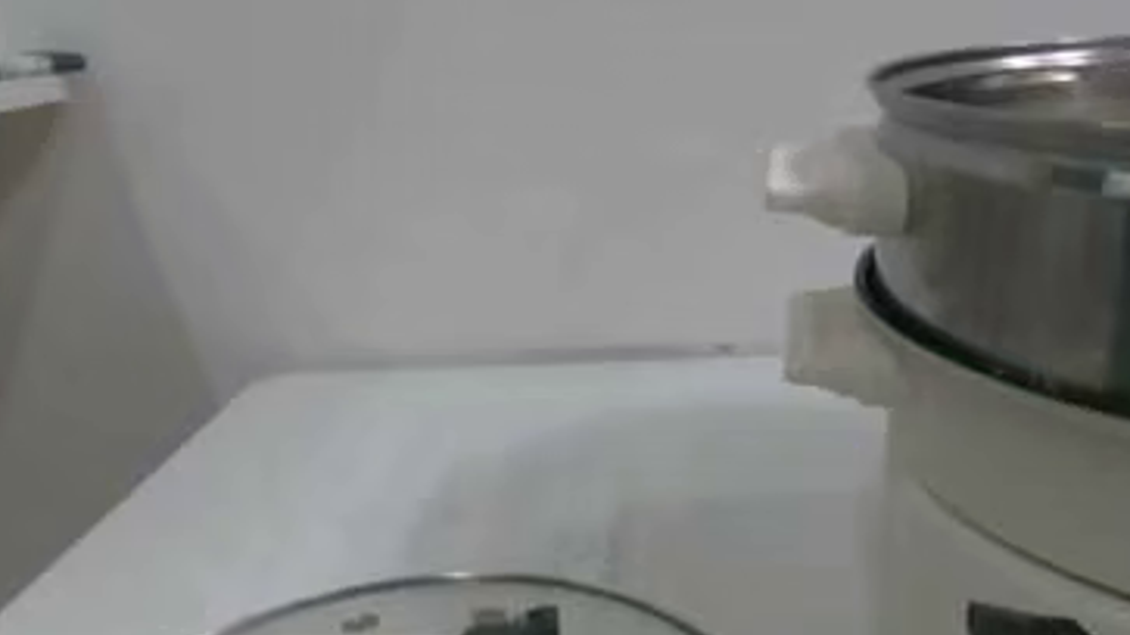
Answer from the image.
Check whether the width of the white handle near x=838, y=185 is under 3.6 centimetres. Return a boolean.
false

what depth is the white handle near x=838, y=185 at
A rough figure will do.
33 centimetres

